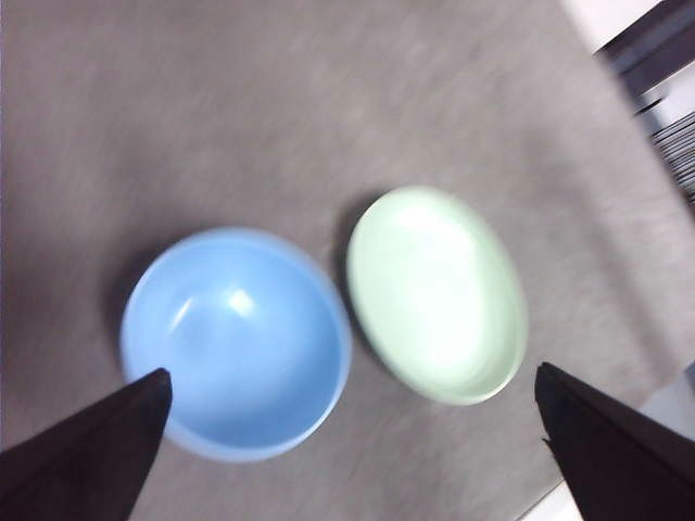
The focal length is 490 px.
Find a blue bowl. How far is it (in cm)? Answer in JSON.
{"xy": [232, 309], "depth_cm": 34.6}
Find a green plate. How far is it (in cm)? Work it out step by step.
Pixel: (436, 290)
Edge pixels: (386, 195), (488, 398)
Apparent size = √((488 − 386)² + (398 − 195)²) = 227 px
Physical size ≈ 20.0 cm
Depth = focal length × physical size / apparent size = 490 × 20.0 / 227 = 43.2 cm
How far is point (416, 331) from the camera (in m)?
0.439
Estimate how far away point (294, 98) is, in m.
0.467
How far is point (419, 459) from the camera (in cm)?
39.4
